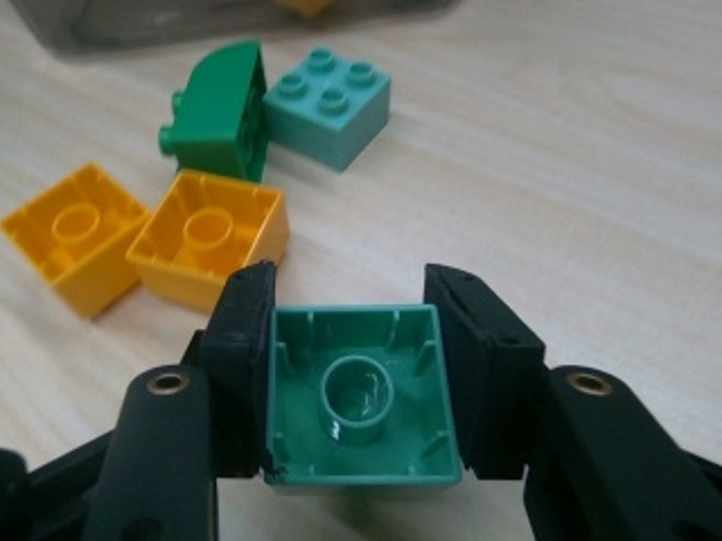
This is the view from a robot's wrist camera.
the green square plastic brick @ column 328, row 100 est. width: 1.5 inches
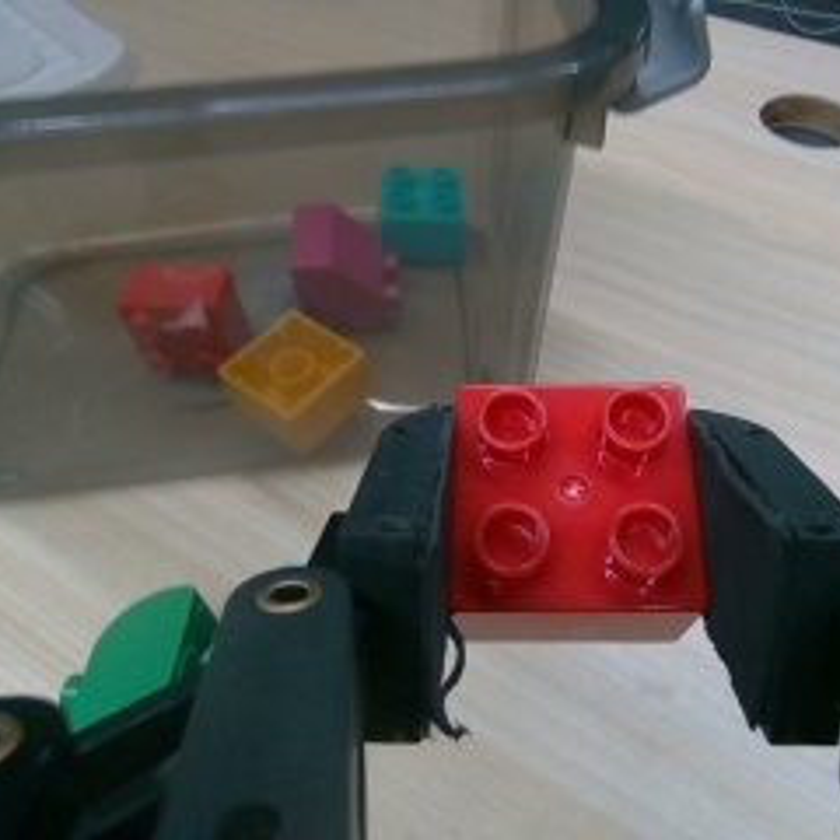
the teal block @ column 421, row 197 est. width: 0.7 inches
